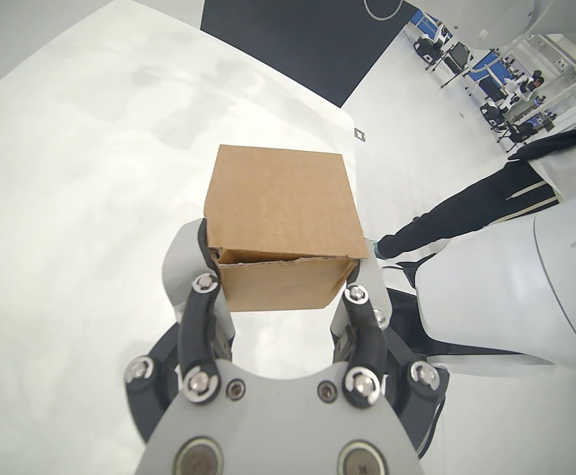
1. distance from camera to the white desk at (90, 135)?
10.6 in
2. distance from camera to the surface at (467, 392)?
50.3 in
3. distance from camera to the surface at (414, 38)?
193.4 in
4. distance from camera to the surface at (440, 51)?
175.2 in
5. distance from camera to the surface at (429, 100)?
136.4 in
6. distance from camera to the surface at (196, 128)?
13.6 in
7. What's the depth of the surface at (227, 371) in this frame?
2.5 in
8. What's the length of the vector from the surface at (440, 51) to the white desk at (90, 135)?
278.2 in
